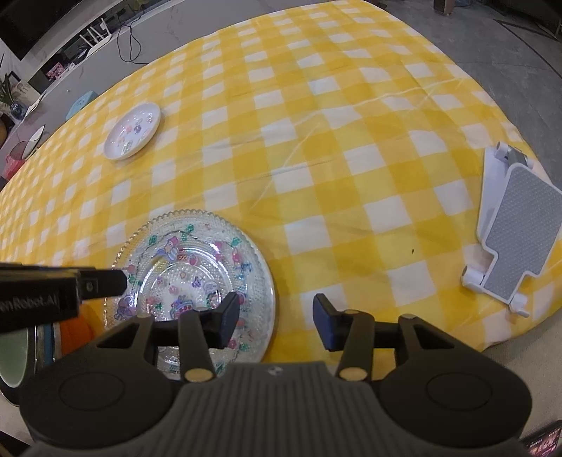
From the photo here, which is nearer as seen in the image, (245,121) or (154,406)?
(154,406)

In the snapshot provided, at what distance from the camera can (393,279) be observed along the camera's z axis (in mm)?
174

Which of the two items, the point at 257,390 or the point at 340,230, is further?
the point at 340,230

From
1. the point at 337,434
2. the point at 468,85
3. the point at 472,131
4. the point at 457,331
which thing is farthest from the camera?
the point at 468,85

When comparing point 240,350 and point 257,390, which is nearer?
point 257,390

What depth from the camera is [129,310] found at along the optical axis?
199 millimetres

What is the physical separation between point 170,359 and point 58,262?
0.809 feet

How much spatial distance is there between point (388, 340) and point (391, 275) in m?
0.098

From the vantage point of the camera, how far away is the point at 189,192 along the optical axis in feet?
0.802

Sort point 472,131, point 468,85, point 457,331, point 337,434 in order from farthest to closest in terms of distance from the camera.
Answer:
1. point 468,85
2. point 472,131
3. point 457,331
4. point 337,434

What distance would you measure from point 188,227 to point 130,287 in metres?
0.077

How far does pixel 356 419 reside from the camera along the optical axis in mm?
41

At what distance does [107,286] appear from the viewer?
13.6 centimetres

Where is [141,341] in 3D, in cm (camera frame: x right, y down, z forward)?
(-4.2, 3.2, 6.9)

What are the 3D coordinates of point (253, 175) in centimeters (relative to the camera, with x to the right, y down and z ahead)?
(-2.1, -5.5, 23.4)

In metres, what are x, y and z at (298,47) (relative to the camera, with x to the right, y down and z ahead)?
(0.030, -0.267, 0.302)

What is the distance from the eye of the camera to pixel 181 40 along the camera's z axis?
120.2cm

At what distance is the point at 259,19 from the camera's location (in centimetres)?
37.3

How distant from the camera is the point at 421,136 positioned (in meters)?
0.208

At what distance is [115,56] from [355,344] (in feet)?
6.136

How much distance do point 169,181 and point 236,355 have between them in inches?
7.37

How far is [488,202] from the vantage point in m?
0.168

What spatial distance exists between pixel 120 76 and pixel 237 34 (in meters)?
1.486
